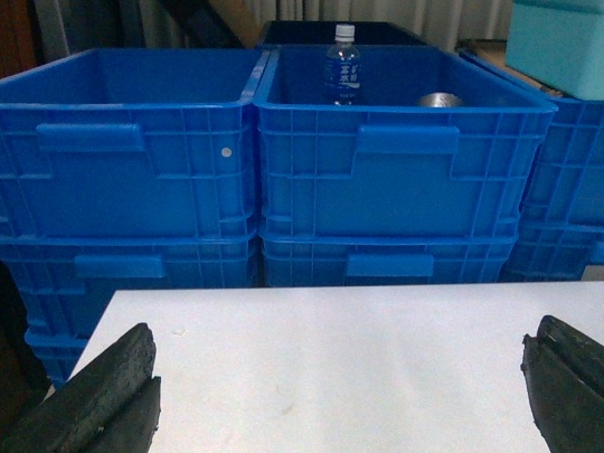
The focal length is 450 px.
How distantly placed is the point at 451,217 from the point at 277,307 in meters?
0.224

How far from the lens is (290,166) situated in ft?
1.603

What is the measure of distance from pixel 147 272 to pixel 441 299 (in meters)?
0.341

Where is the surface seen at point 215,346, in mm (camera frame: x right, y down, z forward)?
(-87, 120, 452)

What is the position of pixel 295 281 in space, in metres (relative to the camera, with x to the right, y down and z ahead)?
(-0.007, 0.068, 0.562)

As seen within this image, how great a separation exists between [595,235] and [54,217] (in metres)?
0.650

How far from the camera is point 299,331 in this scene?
47.0 centimetres

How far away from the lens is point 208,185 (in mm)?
490

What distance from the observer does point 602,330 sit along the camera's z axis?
1.556 feet

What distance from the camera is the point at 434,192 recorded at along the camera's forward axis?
505 mm

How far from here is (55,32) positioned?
0.722m

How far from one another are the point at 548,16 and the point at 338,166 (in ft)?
1.067

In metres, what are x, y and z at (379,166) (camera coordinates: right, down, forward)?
(0.083, -0.065, 0.487)

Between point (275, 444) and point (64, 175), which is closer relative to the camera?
point (275, 444)

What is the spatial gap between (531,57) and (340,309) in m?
0.414

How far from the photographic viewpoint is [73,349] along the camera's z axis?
60.2cm

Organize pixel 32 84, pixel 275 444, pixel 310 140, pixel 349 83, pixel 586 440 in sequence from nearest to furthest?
pixel 586 440, pixel 275 444, pixel 310 140, pixel 32 84, pixel 349 83

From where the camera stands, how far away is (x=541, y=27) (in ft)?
1.847

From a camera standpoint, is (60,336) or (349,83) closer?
(60,336)

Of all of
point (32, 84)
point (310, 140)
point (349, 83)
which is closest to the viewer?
point (310, 140)

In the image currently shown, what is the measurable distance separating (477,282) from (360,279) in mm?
148

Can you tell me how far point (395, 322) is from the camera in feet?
1.585

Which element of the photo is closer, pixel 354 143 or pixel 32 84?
pixel 354 143
